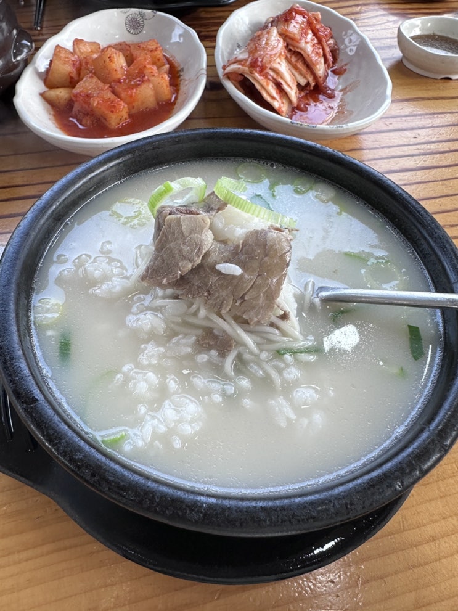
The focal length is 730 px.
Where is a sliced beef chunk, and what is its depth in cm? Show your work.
Pixel: (211, 258)
Endpoints: (155, 238), (282, 285)
Size in the image = √((282 - 155)² + (285 - 238)²) = 135 px
Real size ≈ 5.2 cm
Distance from the camera = focal length · real size / size in the image = 730 · 5.2 / 135 = 28.1 cm
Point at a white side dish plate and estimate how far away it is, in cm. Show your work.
Pixel: (111, 34)
Endpoints: (17, 108), (198, 40)
Size in the image = √((198 - 17)² + (108 - 40)²) = 193 px
Real size ≈ 11.8 cm
Distance from the camera = focal length · real size / size in the image = 730 · 11.8 / 193 = 44.6 cm
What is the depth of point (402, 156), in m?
0.422
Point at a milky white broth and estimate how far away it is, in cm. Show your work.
Pixel: (255, 391)
Endpoints: (36, 327), (437, 360)
Size in the image = √((437 - 36)² + (360 - 327)²) = 402 px
Real size ≈ 15.5 cm
Distance from the camera = focal length · real size / size in the image = 730 · 15.5 / 402 = 28.1 cm
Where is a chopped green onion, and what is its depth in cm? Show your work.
Pixel: (245, 205)
Endpoints: (216, 184), (293, 227)
Size in the image = √((293 - 216)² + (227 - 184)²) = 88 px
Real size ≈ 3.5 cm
Distance from the camera = focal length · real size / size in the image = 730 · 3.5 / 88 = 29.0 cm
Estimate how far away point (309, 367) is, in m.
0.282
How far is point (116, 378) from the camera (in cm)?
27.3
